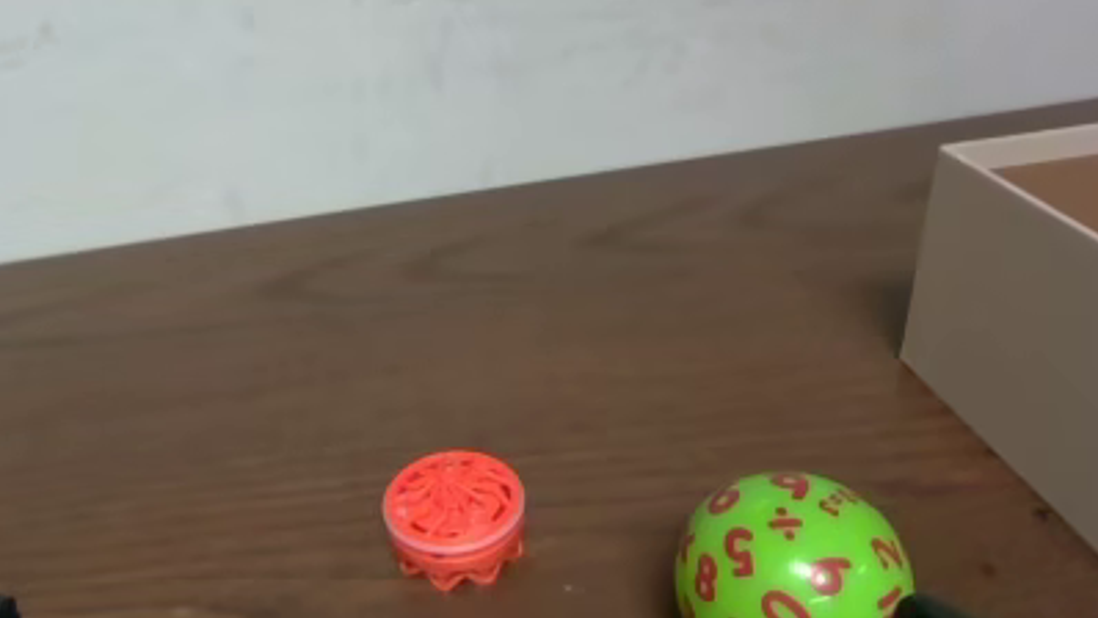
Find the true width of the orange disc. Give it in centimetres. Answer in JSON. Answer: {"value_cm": 4.9}
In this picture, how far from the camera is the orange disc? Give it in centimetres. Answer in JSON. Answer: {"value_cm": 32.2}
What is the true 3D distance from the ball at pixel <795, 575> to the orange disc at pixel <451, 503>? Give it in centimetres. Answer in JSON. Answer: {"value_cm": 12.5}
